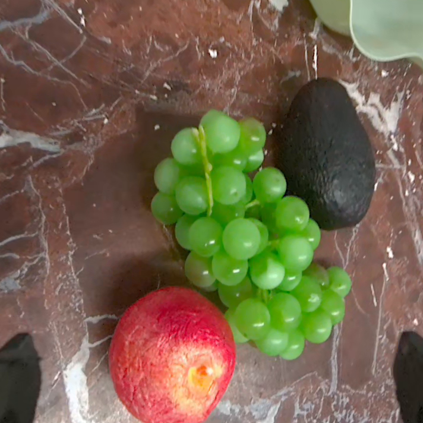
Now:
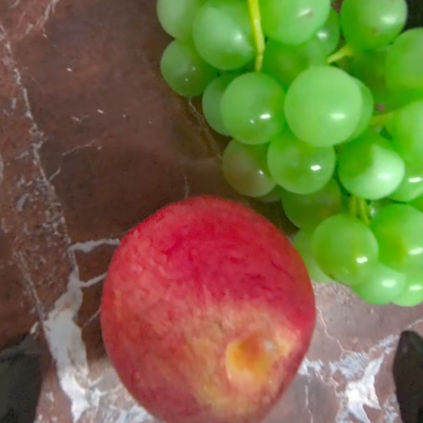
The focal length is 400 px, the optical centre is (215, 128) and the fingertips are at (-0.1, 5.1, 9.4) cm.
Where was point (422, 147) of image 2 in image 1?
[291, 260]
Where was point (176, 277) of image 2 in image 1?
[163, 331]
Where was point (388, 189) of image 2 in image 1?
[276, 283]
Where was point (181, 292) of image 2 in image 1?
[166, 339]
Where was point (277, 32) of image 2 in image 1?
[219, 199]
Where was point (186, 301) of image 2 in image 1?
[169, 343]
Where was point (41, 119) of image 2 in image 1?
[75, 235]
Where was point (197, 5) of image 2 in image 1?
[178, 179]
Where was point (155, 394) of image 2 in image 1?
[147, 401]
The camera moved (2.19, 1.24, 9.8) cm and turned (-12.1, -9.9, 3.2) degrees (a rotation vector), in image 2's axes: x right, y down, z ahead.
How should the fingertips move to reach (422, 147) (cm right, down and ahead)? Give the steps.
Same point in image 1: (291, 260)
Lens distortion: small
Without the rotation = (291, 260) rotated by (12.1, 9.9, -3.2) degrees = (366, 169)
Parallax in x = 366 - 422 = -56 px
Pixels from centre = 366 - 215 = 151 px
Depth = (focal length * move right - pixels from centre * move ahead) / parallax = (400 * 2.19 - 151 * 9.8) / (-56) = (876 - 1479.8) / (-56) = -603.8 / (-56) = 10.8 cm
Right of the camera = (x - centre x) * depth / focal length = (422 - 215) * 10.8 / 400 = 5.6 cm
Down from the camera = (y - centre y) * depth / focal length = (147 - 128) * 10.8 / 400 = 0.5 cm
From the fingertips = (right, down, depth) - fingertips = (5.6, 0.5, 10.8) - (-0.1, 5.1, 9.4) = (5.7, -4.6, 1.4) cm
Between the fingers? no
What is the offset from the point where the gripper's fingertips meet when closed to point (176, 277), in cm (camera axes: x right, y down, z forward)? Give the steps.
Same point in image 1: (163, 331)
Lens distortion: small
Without the rotation = (163, 331) rotated by (12.1, 9.9, -3.2) degrees = (242, 233)
Parallax in x = 242 - 176 = 66 px
Pixels from centre = 242 - 215 = 27 px
Depth = (focal length * move right - pixels from centre * move ahead) / parallax = (400 * 2.19 - 27 * 9.8) / 66 = (876 - 264.6) / 66 = 611.4 / 66 = 9.3 cm
Right of the camera: about -0.9 cm
Down from the camera: about 3.2 cm
From the fingertips = (right, down, depth) - fingertips = (-0.9, 3.2, 9.3) - (-0.1, 5.1, 9.4) = (-0.8, -1.9, -0.1) cm
Between the fingers? maybe
